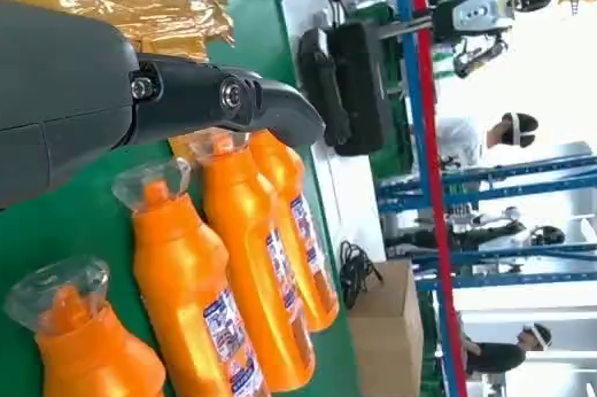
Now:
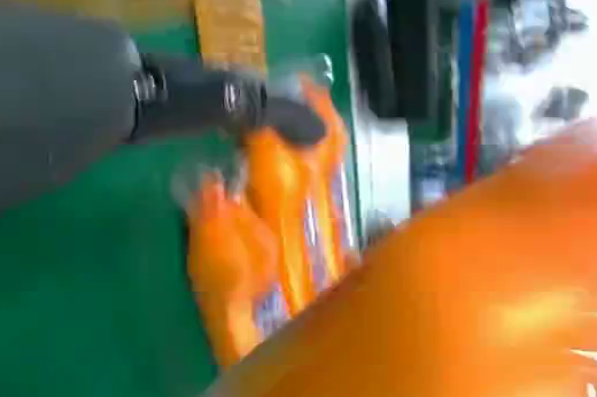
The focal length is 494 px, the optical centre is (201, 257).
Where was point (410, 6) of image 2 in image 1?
[351, 42]
